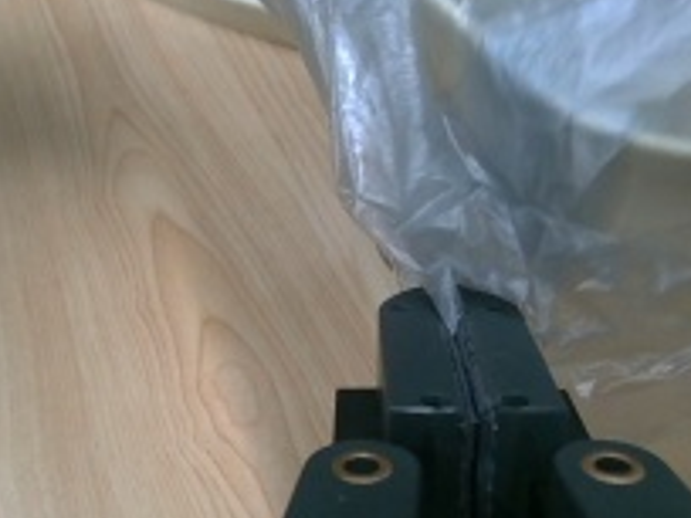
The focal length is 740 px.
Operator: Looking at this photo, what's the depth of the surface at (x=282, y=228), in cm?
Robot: Looks like 27.3 cm.
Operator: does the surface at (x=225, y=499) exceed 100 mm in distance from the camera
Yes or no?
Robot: Yes.
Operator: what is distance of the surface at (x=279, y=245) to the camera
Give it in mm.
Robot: I'd estimate 268 mm.
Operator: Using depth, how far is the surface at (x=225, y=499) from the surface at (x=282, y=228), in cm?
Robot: Around 10.4 cm.
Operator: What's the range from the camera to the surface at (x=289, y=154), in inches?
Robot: Roughly 11.8 in from the viewpoint.
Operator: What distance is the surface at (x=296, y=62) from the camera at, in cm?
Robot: 33.8 cm.
